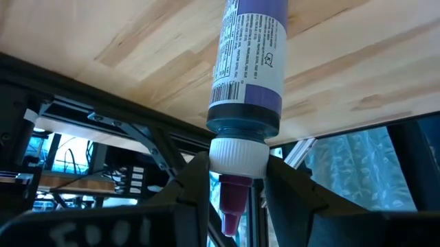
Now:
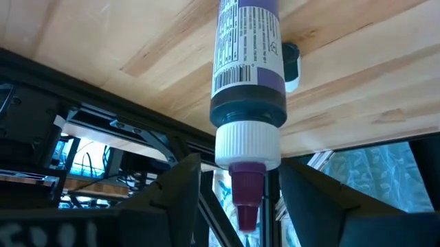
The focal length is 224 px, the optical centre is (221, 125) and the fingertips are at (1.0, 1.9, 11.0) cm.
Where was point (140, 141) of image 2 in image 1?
[121, 134]
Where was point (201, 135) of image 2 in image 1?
[183, 126]
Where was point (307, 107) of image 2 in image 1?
[289, 95]
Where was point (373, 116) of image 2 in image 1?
[352, 102]
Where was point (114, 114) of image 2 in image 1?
[91, 106]
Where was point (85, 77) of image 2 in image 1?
[56, 68]
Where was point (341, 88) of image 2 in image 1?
[321, 76]
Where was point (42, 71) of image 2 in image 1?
[7, 62]
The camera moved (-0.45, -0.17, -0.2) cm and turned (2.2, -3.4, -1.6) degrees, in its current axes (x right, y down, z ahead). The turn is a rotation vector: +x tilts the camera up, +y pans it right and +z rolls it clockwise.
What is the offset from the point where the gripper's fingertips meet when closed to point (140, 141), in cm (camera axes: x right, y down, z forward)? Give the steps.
In image 1: (121, 134)
Lens distortion: small
Without the rotation = (121, 134) rotated by (-2.2, 3.4, 1.6) degrees = (136, 140)
Disparity in x = 136 - 140 = -4 px, too small to triangulate
Depth ≈ 30.1 cm
Right of the camera = (x - centre x) × depth / focal length = (140 - 221) × 30.1 / 224 = -10.9 cm
Down from the camera = (y - centre y) × depth / focal length = (141 - 125) × 30.1 / 224 = 2.1 cm
From the fingertips = (right, down, depth) - fingertips = (-10.9, 2.1, 30.1) - (1.0, 1.9, 11.0) = (-11.9, 0.2, 19.1) cm
Between the fingers? no
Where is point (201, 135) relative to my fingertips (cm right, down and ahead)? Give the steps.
In image 1: (183, 126)
Lens distortion: small
Without the rotation = (183, 126) rotated by (-2.2, 3.4, 1.6) degrees = (196, 134)
Disparity in x = 196 - 201 = -5 px, too small to triangulate
Depth ≈ 30.7 cm
Right of the camera ≈ -2.9 cm
Down from the camera ≈ 1.3 cm
From the fingertips = (right, down, depth) - fingertips = (-2.9, 1.3, 30.7) - (1.0, 1.9, 11.0) = (-3.9, -0.6, 19.7) cm
Between the fingers? no
